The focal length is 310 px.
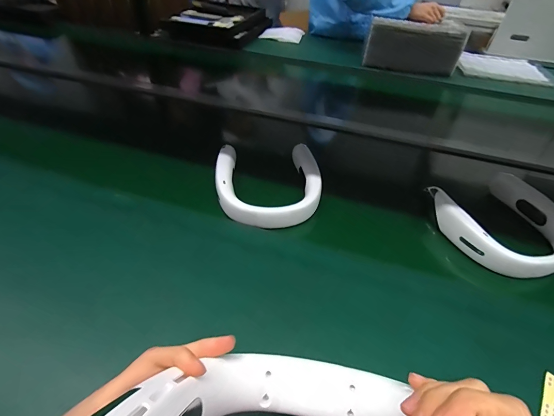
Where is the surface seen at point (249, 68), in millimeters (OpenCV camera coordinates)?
(-156, -793, 1777)

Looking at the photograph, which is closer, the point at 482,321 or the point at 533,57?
the point at 482,321

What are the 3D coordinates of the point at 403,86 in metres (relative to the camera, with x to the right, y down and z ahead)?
(0.491, -0.470, 1.208)

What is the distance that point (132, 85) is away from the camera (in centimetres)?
125.5

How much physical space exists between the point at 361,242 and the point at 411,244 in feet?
0.282

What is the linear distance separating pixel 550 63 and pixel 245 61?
4.519ft

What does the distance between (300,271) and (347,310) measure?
0.105 metres

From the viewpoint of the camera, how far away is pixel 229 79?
1.818 metres

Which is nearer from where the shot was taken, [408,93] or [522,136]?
[408,93]

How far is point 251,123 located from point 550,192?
1581mm

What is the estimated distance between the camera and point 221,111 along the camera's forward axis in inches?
69.98

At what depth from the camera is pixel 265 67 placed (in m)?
1.763

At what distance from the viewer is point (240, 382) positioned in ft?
0.790

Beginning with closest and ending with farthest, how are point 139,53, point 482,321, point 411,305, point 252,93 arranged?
point 482,321 < point 411,305 < point 139,53 < point 252,93

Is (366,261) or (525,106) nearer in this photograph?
(366,261)

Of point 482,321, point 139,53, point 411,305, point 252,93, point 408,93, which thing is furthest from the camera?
point 252,93

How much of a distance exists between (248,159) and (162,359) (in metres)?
1.915

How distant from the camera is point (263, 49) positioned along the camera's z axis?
1387 millimetres

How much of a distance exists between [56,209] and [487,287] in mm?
707

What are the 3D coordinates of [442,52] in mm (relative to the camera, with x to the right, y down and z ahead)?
(576, -543, 1089)

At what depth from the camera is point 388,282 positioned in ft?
1.769

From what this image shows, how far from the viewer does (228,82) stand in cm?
183.6

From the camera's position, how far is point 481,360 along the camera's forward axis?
43.0 cm
